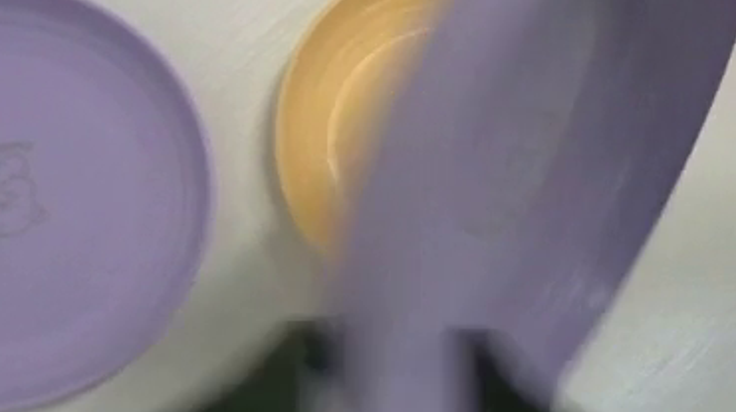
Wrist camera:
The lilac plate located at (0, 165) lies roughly 30.0 centimeters from the fingertips.
